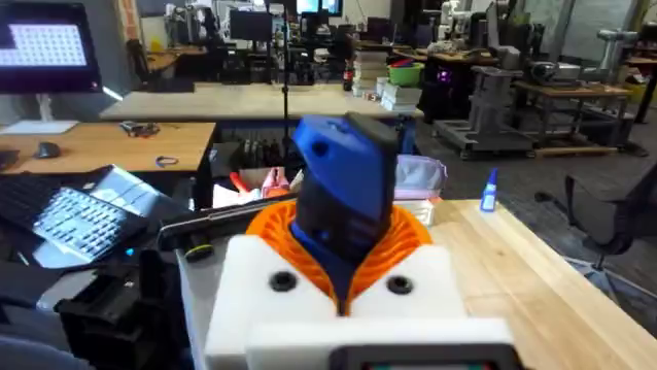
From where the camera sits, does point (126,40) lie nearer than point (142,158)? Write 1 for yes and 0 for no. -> 0
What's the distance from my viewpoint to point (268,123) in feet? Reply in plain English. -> Its depth is about 7.4 ft.
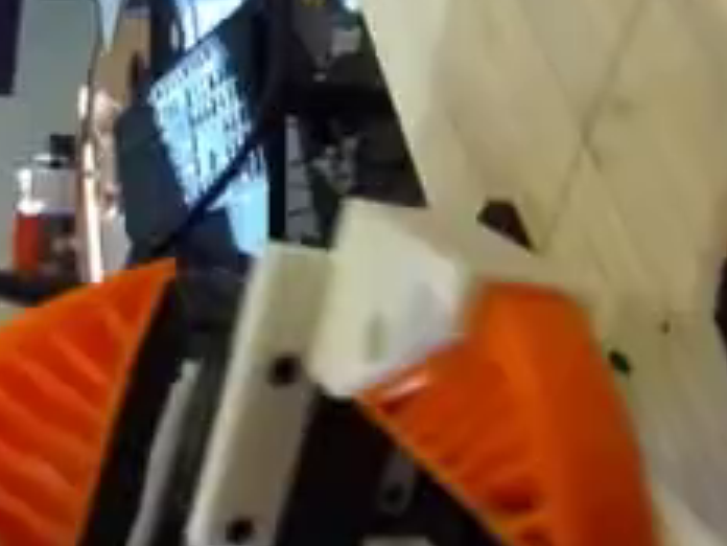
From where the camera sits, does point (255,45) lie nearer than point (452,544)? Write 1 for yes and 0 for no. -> 0
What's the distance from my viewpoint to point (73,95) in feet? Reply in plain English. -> Its depth is about 8.4 ft.
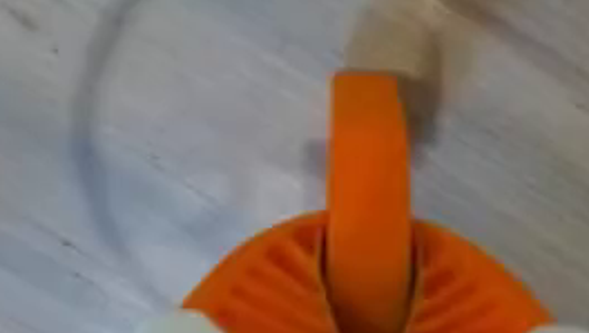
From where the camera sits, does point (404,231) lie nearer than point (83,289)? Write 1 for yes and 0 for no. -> 1
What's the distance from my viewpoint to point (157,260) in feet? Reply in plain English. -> Its depth is about 0.9 ft.
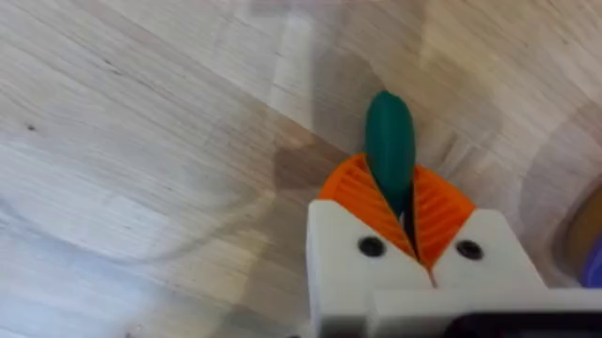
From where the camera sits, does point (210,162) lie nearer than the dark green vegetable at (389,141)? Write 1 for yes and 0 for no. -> 0
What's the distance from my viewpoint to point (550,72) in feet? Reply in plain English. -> Its depth is about 0.7 ft.
